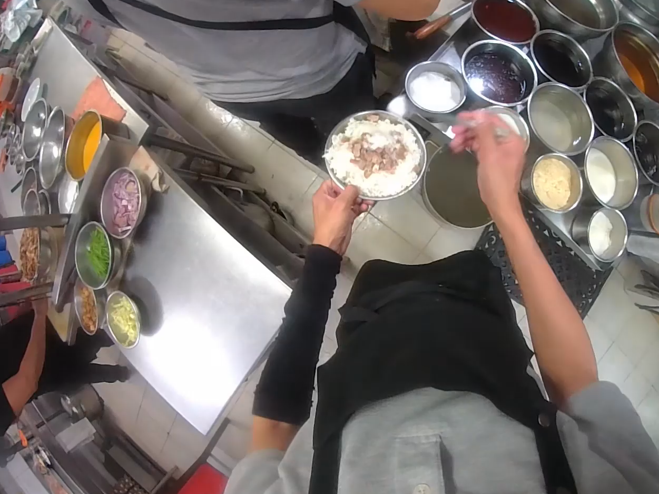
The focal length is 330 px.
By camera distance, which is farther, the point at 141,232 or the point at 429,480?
the point at 141,232

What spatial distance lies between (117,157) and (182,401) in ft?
2.295

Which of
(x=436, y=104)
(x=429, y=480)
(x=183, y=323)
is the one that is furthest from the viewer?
(x=183, y=323)

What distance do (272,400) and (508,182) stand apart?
0.436 m

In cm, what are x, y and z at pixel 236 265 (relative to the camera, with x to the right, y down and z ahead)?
(-20.7, 3.9, 70.1)

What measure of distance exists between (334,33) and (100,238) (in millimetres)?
777

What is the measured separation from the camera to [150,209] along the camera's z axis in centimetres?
75.4

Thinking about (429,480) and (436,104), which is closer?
(429,480)

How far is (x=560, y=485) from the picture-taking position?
0.135 meters

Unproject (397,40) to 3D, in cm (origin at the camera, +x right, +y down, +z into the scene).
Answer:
(21.5, -77.3, 100.7)

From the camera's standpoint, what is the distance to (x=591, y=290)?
126.1 cm

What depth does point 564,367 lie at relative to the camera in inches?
12.30

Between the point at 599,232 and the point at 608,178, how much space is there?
0.131 metres

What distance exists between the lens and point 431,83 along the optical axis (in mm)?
585

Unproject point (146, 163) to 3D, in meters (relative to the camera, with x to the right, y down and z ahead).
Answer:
(-0.485, -0.219, 0.727)

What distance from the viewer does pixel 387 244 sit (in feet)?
4.927

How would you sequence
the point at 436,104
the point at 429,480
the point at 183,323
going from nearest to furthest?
the point at 429,480 → the point at 436,104 → the point at 183,323

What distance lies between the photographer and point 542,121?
53.0 centimetres

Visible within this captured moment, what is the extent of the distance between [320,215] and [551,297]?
1.156ft

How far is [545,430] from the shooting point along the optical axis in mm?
189

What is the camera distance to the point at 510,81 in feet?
1.798

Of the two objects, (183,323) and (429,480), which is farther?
(183,323)

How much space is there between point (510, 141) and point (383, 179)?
8.65 inches
